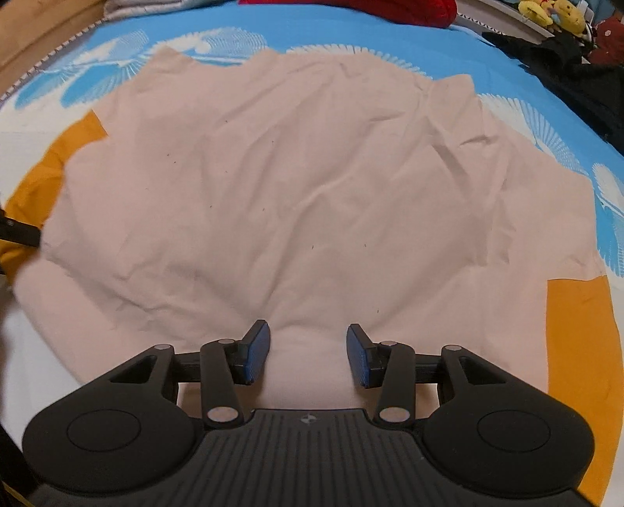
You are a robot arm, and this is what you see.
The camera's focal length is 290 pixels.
Prompt: From where the camera sits, does the spot at pixel [339, 343] lie nearer than the spot at pixel [439, 108]? (yes/no)
Response: yes

Prompt: Please tell me whether the spot at pixel [221, 465] or the spot at pixel [386, 169] is farther from the camera.
Response: spot at pixel [386, 169]

Prompt: In this image, is the spot at pixel [271, 440] over 1 inch away from the camera? (yes/no)
Response: yes

